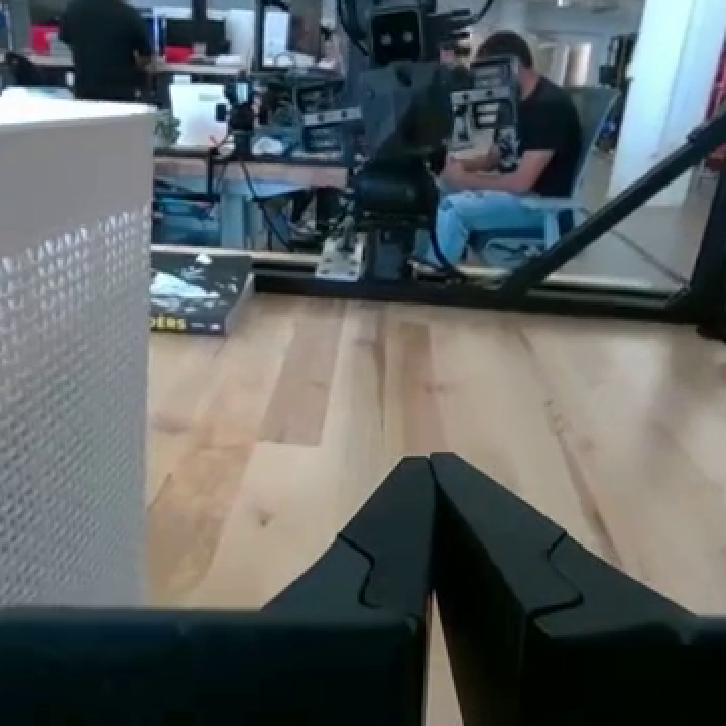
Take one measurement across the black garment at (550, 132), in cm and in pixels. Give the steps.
Actual size ≈ 43.3 cm
Edges: (546, 193), (554, 85)
Size in the image = √((554 - 546)² + (193 - 85)²) = 108 px
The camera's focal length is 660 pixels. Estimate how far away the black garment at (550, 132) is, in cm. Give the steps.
Distance = focal length × actual size / size in the image = 660 × 43.3 / 108 = 264.6 cm
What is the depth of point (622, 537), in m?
0.385
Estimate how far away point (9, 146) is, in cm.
12.0
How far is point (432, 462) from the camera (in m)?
0.101
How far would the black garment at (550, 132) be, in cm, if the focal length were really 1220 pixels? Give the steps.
Distance = focal length × actual size / size in the image = 1220 × 43.3 / 108 = 489.1 cm
